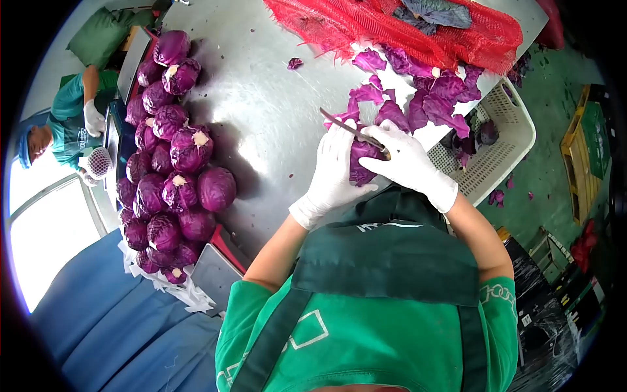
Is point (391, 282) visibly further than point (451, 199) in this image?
No

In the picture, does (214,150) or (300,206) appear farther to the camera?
(214,150)

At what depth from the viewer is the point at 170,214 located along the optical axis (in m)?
0.47

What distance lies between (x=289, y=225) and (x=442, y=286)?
25.8cm

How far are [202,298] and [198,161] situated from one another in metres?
0.68

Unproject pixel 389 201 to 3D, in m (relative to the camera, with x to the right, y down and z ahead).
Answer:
(0.144, 0.007, 0.389)

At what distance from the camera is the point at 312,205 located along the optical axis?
33.6 cm

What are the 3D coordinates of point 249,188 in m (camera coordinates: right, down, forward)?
(-0.182, -0.024, 0.510)

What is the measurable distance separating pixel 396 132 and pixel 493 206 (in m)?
1.16

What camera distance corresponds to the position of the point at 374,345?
136 mm

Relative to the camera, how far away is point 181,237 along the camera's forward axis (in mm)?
491

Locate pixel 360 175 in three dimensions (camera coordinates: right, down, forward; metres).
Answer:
(0.073, -0.039, 0.341)

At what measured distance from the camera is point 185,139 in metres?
0.38

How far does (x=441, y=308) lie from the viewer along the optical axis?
15.5 centimetres

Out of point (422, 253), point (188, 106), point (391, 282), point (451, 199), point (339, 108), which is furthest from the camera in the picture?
point (188, 106)

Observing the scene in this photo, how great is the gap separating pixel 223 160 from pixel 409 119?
1.526 feet

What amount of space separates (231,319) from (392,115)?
433 mm

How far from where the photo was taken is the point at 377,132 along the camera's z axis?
0.27 metres

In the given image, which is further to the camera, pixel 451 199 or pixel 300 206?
pixel 300 206

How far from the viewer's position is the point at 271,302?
207 mm

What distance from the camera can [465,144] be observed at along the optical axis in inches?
24.97

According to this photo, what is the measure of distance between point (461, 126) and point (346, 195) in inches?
11.46

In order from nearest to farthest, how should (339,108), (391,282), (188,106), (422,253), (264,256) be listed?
(391,282) < (422,253) < (264,256) < (339,108) < (188,106)
